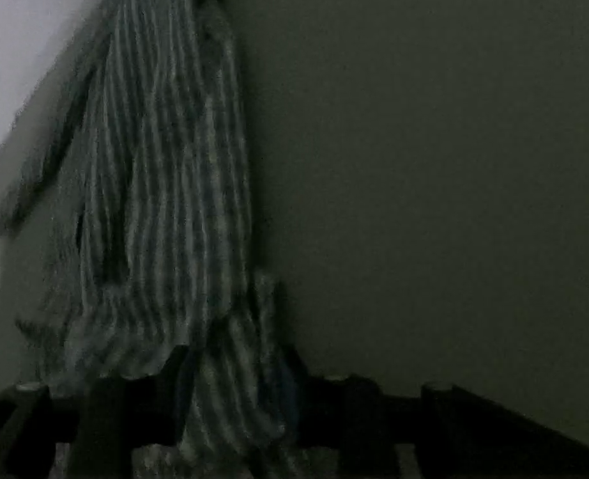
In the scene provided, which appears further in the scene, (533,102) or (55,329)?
(55,329)

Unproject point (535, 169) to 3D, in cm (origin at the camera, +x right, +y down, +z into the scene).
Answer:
(8.4, -2.4, 14.9)

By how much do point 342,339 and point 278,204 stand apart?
0.078 m

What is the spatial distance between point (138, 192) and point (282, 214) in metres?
0.094

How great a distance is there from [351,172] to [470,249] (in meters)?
0.068

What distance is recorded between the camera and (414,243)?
0.174 m

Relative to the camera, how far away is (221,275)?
0.209 meters

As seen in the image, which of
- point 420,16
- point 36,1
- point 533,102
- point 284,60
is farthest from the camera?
point 36,1

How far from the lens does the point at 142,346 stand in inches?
9.06

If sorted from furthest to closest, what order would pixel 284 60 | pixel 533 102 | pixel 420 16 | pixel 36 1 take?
pixel 36 1 → pixel 284 60 → pixel 420 16 → pixel 533 102

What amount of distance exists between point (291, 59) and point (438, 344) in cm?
18.2

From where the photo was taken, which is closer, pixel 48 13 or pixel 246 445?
pixel 246 445

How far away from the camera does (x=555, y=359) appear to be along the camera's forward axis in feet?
0.412

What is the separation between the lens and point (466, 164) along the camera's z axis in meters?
0.168

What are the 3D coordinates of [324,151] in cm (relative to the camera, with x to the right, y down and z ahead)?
(1.4, -4.1, 22.1)

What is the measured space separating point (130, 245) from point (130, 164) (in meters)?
0.078

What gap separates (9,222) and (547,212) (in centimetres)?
63.5

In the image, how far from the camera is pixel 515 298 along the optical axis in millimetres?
141

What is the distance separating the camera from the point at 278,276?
215 millimetres

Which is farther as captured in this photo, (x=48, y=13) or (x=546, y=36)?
(x=48, y=13)

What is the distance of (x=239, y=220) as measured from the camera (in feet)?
0.745

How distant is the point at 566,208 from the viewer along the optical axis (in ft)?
0.450

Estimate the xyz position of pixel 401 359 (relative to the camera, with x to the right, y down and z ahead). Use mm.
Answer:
(38, 42, 161)
